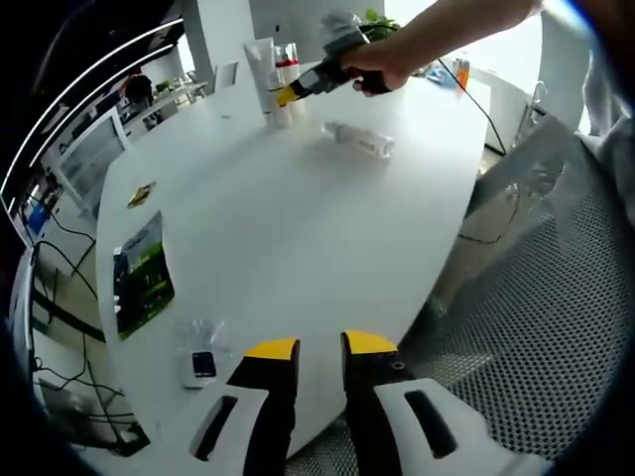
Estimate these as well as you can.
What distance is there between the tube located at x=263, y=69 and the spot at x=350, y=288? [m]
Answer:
0.369 m.
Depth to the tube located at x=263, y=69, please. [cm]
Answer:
26.8 cm.
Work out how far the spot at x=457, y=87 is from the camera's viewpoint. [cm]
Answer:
63.1 cm.
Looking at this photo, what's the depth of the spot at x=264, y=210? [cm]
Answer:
22.7 cm.
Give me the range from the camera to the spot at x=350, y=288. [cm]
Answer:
16.8 cm.
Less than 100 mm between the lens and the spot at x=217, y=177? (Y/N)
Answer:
N.
